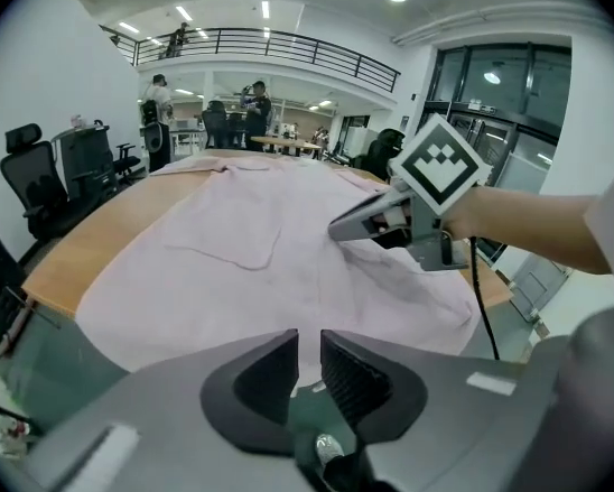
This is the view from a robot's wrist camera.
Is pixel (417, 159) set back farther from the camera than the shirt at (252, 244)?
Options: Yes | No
No
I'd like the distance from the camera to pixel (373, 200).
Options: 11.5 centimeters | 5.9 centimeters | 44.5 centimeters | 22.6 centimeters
22.6 centimeters
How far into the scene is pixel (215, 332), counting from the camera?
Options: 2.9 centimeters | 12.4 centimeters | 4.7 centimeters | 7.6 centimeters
12.4 centimeters
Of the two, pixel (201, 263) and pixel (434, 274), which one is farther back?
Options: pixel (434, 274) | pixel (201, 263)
pixel (434, 274)
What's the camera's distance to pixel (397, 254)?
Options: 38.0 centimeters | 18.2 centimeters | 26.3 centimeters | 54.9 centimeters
26.3 centimeters
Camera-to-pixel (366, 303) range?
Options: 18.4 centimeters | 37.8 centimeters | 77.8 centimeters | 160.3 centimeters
18.4 centimeters
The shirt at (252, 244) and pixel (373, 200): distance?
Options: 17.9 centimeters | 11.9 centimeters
17.9 centimeters
